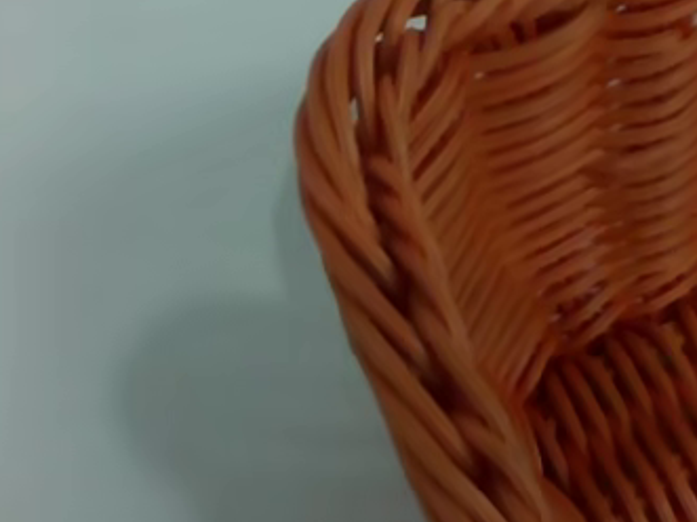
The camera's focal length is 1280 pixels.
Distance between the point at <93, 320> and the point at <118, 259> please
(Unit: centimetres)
1.5cm
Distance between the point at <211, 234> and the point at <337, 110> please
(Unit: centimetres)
10.2cm
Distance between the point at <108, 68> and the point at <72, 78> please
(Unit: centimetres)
0.8cm
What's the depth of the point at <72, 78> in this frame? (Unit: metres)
0.295m
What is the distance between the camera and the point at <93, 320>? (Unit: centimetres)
26.5cm
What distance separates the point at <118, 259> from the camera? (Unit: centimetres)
27.2cm
